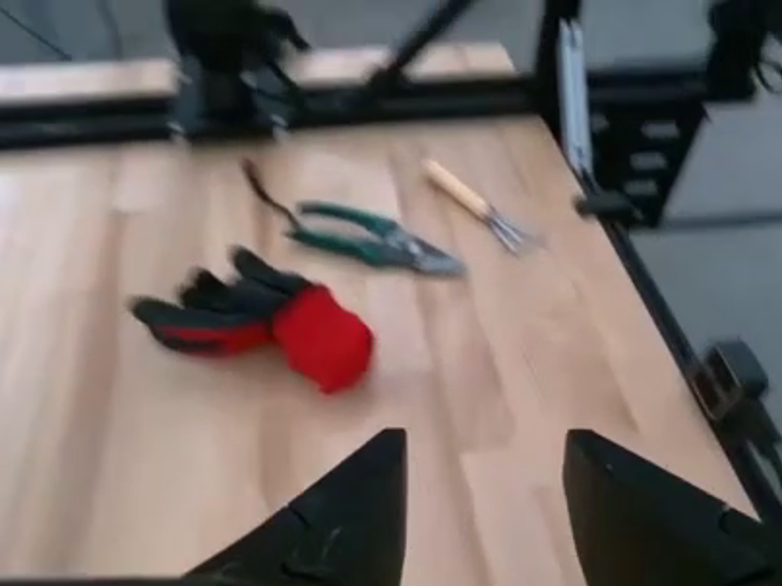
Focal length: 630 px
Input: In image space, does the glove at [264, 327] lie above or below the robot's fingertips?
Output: In the picture, the glove at [264, 327] is above the robot's fingertips.
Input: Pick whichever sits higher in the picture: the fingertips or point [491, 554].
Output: In the picture, the fingertips appear higher than point [491, 554].
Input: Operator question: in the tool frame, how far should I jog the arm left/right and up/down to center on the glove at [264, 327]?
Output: The in-plane displacement from the gripper axis to the glove at [264, 327] amounts to 13.8 centimetres to the left and 8.7 centimetres down.
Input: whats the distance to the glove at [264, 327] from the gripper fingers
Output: The fingertips are 38.9 centimetres from the glove at [264, 327].
